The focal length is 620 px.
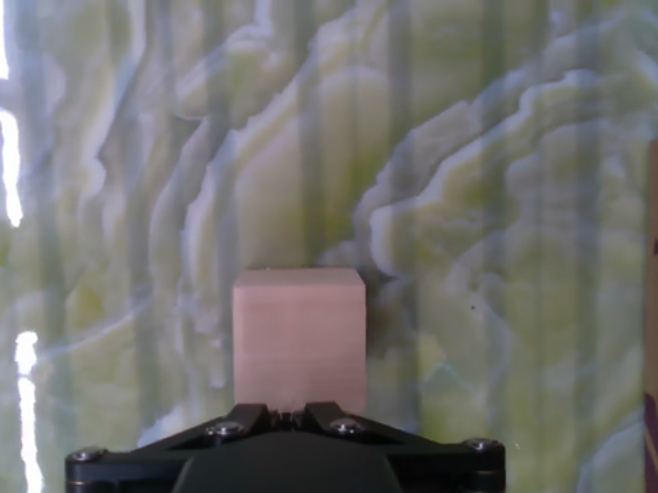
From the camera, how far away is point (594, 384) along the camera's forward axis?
0.291 metres

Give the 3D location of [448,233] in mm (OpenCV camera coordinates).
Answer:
(53, -6, 279)

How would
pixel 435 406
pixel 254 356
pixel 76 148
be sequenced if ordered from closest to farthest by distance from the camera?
pixel 254 356
pixel 76 148
pixel 435 406

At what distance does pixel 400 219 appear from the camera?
0.912 ft

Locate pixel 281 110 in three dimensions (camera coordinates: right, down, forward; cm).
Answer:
(-2.1, -6.0, 27.0)

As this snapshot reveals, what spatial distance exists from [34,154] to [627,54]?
0.854ft

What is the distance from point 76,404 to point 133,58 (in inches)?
6.28

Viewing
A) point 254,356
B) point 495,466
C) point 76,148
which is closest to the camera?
point 495,466

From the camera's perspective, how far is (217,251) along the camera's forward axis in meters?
0.277

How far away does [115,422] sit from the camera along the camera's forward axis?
0.936ft

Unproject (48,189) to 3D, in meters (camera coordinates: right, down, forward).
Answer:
(-0.124, -0.025, 0.270)

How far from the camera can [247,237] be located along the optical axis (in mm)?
276

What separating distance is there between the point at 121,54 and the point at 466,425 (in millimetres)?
228

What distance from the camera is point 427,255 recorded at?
0.920 ft

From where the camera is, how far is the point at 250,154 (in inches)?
10.69

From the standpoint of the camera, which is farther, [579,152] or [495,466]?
[579,152]

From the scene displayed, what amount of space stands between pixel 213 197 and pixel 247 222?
19mm

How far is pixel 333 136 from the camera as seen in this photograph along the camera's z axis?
27.2 cm

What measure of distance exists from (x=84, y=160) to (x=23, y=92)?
0.039m

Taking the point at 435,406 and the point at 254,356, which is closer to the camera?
the point at 254,356

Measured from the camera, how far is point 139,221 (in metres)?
0.273

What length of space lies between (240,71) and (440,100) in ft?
0.288
